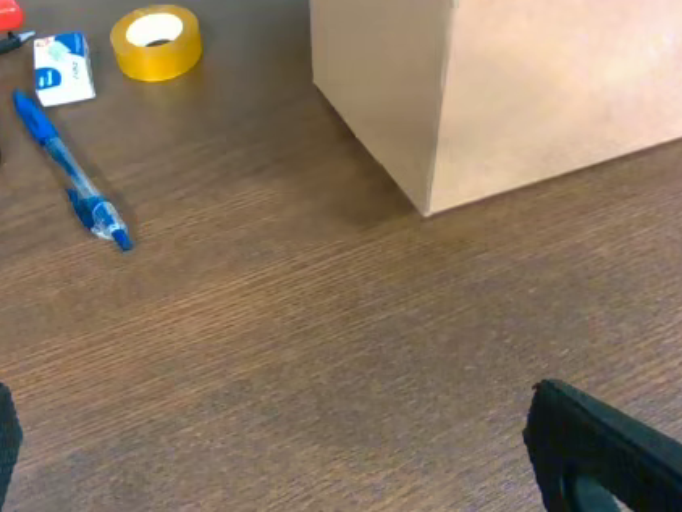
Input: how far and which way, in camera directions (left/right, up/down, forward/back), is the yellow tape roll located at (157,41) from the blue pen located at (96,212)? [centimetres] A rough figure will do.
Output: right: 1 centimetre, up: 11 centimetres and forward: 7 centimetres
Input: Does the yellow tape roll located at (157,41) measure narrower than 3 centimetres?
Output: no
